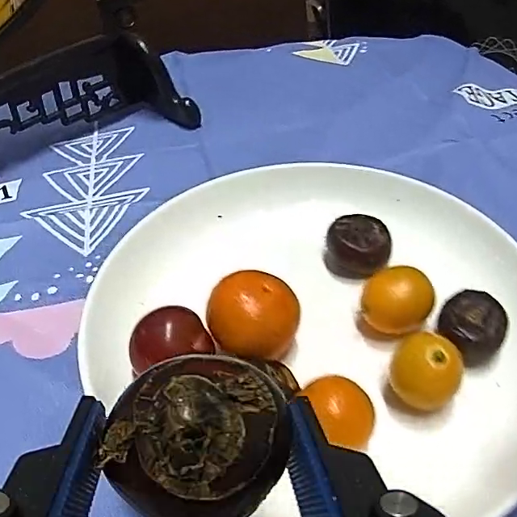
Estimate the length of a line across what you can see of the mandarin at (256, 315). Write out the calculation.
True size: about 4.4 cm
Endpoints: (207, 303), (297, 325)
Apparent size = sqrt((297 - 207)^2 + (325 - 303)^2) = 93 px
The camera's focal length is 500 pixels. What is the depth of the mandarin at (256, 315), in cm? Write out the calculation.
Depth = focal length * true size / apparent size = 500 * 4.4 / 93 = 23.7 cm
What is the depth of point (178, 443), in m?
0.097
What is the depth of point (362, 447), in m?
0.196
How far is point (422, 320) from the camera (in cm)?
23.5
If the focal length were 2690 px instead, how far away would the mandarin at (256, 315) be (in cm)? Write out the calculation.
Depth = focal length * true size / apparent size = 2690 * 4.4 / 93 = 127.3 cm
